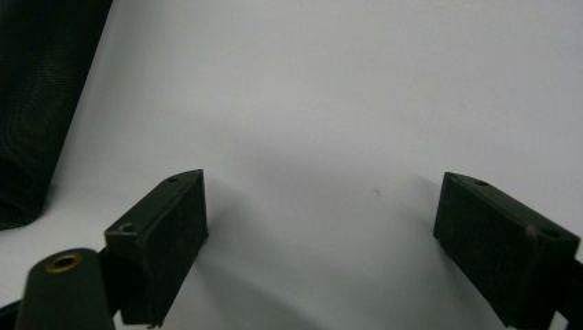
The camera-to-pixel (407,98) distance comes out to 5 in.
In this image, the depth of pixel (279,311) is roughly 4 in.
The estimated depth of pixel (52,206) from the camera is 4 in.
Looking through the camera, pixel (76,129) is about 5 in away.
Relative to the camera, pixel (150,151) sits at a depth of 5 in.
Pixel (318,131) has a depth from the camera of 5 in.
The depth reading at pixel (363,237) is 4 in.
